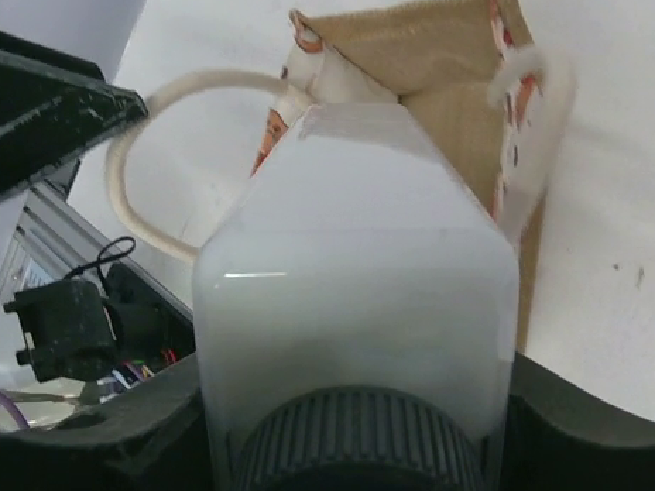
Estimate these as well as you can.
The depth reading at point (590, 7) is 38.6cm.
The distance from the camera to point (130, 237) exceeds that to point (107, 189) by 37.5cm.
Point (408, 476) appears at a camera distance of 6.4cm.
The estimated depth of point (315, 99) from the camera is 35.2cm.
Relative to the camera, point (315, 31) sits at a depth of 33.5cm.
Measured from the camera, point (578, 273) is 37.6cm away.
